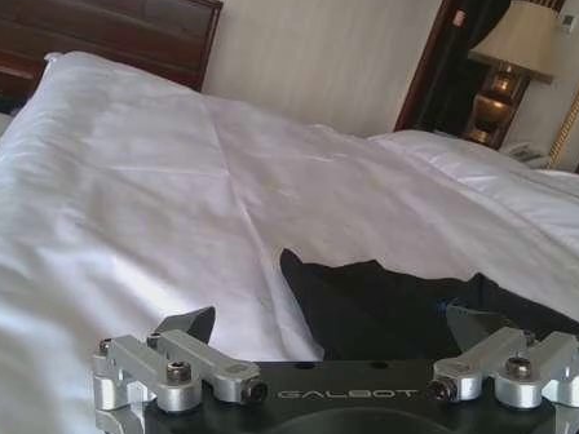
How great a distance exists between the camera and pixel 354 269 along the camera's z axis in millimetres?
610

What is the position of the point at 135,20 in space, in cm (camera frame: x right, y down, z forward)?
(-81.0, -103.6, 266.8)

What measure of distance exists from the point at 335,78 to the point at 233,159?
2.875 m

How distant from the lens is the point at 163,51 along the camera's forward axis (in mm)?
2764

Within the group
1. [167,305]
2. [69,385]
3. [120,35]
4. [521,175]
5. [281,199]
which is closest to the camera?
[69,385]

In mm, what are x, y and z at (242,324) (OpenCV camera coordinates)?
(-40, 92, 441)

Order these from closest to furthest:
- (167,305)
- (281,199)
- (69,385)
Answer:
(69,385) < (167,305) < (281,199)

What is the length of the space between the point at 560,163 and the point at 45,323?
8.236 feet

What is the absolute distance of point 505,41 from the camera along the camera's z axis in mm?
2345

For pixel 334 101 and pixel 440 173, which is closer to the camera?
pixel 440 173

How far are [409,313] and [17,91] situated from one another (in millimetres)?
2649

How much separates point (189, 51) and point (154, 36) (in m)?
0.195

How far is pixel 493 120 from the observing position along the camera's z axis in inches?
100.20

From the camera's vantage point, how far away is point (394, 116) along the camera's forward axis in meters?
3.815

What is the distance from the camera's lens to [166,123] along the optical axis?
0.962m

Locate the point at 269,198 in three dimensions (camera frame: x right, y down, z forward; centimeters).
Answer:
(-2.9, -2.8, 75.8)

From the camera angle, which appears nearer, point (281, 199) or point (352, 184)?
point (281, 199)

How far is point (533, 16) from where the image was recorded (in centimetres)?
229.8

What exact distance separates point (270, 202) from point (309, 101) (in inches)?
116.76

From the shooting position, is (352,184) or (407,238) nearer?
(407,238)

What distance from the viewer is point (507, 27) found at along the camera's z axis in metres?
2.360

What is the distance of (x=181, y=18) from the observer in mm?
2723

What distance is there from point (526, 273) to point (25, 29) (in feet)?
8.657
